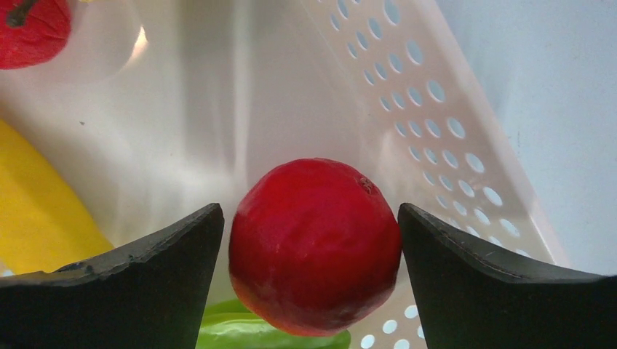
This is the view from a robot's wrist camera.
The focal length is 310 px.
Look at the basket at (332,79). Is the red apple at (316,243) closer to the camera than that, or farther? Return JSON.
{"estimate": "closer"}
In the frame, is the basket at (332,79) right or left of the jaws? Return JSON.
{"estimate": "right"}
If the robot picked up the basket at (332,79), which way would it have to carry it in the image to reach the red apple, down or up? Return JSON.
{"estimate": "down"}
